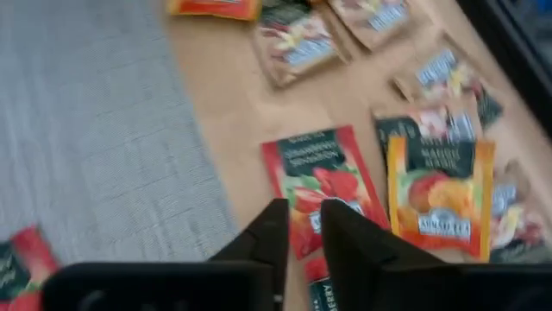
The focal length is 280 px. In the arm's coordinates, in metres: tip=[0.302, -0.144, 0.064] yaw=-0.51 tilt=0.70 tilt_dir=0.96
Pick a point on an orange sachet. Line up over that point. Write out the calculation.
Orange sachet: at (440, 194)
Where the gripper would land: (284, 224)
Error right in the image ≈ 0.101 m
Error up in the image ≈ 0.019 m
Image right, in the arm's axes = (cos(yaw), sin(yaw)) = (cos(-0.51), sin(-0.51)) = (0.873, -0.488)
Image up, in the arm's axes = (-sin(yaw), cos(yaw)) = (0.488, 0.873)
Move = error right · image right + error up · image up = 0.101 · (0.873, -0.488) + 0.019 · (0.488, 0.873) = (0.097, -0.033) m
Target = tip + move = (0.302, -0.144) + (0.097, -0.033) = (0.399, -0.177) m
Length of the move = √(0.097² + (-0.033)²) = 0.102 m
Lined up before the move (within 0.02 m)? 0.102 ≥ 0.02, so no
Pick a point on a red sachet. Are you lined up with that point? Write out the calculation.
Red sachet: at (323, 182)
Where the gripper would land: (284, 224)
Error right in the image ≈ 0.025 m
Error up in the image ≈ 0.027 m
Image right, in the arm's axes = (cos(yaw), sin(yaw)) = (cos(-0.51), sin(-0.51)) = (0.873, -0.488)
Image up, in the arm's axes = (-sin(yaw), cos(yaw)) = (0.488, 0.873)
Move = error right · image right + error up · image up = 0.025 · (0.873, -0.488) + 0.027 · (0.488, 0.873) = (0.035, 0.011) m
Target = tip + move = (0.302, -0.144) + (0.035, 0.011) = (0.337, -0.133) m
Length of the move = √(0.035² + 0.011²) = 0.037 m
Lined up (within 0.02 m)? 0.037 ≥ 0.02, so no
